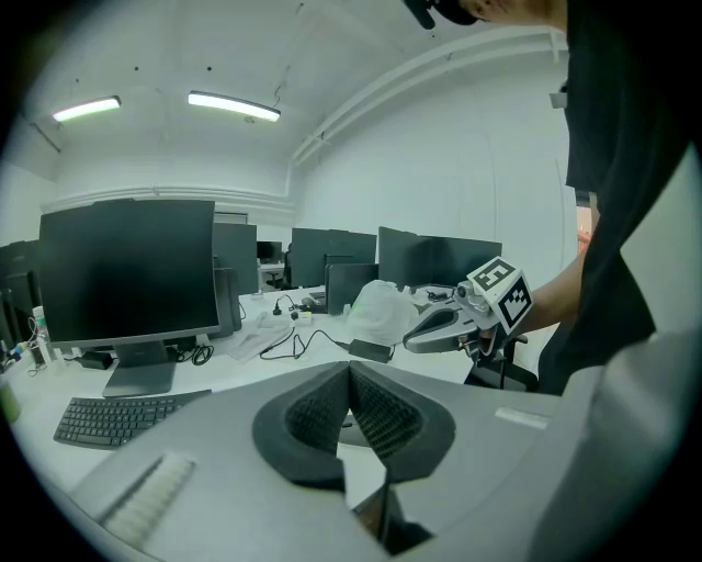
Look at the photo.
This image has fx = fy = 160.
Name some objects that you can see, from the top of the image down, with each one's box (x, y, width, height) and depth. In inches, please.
1. black computer monitor: [213, 223, 46, 72], 24.6 in
2. black computer monitor: [378, 227, 55, 62], 33.9 in
3. black computer monitor: [291, 228, 86, 60], 35.2 in
4. black computer monitor: [431, 237, 71, 49], 41.3 in
5. black computer monitor: [257, 241, 26, 22], 124.7 in
6. black office chair: [267, 251, 26, 40], 107.0 in
7. white plastic bag: [347, 280, 72, 67], 21.3 in
8. white plastic bag: [225, 312, 67, 51], 21.2 in

